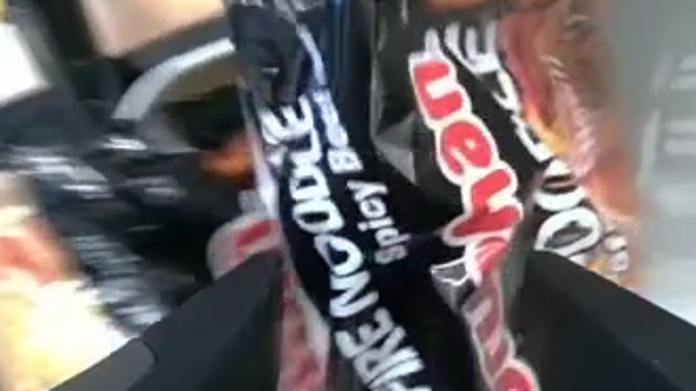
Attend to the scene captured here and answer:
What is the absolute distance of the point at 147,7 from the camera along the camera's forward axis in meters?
0.199

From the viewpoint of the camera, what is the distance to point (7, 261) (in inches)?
10.16

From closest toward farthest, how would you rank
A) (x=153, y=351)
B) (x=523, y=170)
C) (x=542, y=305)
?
(x=153, y=351) → (x=542, y=305) → (x=523, y=170)

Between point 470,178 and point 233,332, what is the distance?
2.12 inches

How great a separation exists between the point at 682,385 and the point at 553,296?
0.094ft

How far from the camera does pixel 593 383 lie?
84 mm

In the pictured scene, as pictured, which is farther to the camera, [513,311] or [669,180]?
[669,180]

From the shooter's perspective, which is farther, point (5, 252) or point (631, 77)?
point (5, 252)

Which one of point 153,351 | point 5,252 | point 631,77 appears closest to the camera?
point 153,351

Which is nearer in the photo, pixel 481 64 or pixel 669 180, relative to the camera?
pixel 481 64

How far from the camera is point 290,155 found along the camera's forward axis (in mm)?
107

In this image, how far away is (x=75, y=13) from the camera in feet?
0.624

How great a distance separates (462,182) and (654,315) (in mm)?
40

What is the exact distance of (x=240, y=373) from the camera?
3.03 inches

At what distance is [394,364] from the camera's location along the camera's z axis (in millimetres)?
108

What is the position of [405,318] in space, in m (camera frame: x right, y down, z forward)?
(0.009, 0.019, 0.109)

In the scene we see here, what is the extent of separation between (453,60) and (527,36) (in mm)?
20

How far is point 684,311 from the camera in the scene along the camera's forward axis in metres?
0.192

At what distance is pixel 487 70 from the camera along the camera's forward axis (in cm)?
12.0

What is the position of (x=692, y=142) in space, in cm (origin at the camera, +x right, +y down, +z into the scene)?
(9.1, -1.4, 17.8)

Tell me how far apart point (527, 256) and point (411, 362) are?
1.02 inches

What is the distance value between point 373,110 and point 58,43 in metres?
0.114

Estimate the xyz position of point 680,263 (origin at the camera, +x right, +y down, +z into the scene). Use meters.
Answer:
(0.092, 0.019, 0.189)
